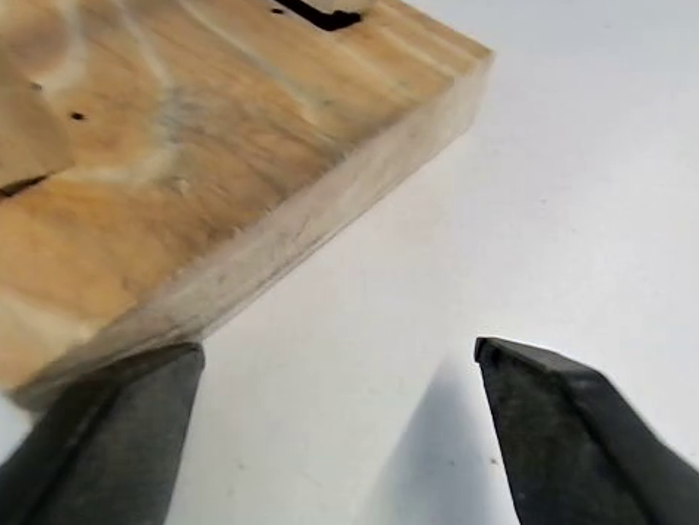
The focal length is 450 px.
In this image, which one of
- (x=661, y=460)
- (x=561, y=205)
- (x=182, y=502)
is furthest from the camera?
(x=561, y=205)

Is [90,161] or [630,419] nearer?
[630,419]

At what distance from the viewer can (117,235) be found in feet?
0.300

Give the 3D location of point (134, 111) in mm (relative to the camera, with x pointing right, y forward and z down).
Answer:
(-52, 113, -36)

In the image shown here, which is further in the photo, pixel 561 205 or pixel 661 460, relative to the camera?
pixel 561 205

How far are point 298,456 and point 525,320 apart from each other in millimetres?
68

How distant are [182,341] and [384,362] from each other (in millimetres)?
47

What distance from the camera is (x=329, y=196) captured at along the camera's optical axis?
115 millimetres

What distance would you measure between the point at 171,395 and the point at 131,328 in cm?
1.8

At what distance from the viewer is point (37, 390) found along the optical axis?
0.255 ft

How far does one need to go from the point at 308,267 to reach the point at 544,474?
0.074 metres

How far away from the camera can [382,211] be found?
0.441ft

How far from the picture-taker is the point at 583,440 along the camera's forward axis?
6.1cm

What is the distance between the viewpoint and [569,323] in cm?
11.9

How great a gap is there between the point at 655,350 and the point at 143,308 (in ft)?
0.413

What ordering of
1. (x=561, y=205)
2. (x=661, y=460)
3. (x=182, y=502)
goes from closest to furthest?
(x=661, y=460) → (x=182, y=502) → (x=561, y=205)

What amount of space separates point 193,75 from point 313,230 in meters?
0.052

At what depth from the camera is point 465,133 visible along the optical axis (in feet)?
0.514

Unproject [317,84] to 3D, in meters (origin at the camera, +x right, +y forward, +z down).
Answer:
(-0.009, 0.128, -0.049)

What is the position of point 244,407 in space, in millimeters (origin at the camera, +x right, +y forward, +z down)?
(-23, 97, 32)

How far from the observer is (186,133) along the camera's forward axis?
11.0 cm

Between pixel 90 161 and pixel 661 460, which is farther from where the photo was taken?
pixel 90 161

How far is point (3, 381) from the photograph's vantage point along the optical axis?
7.5 cm
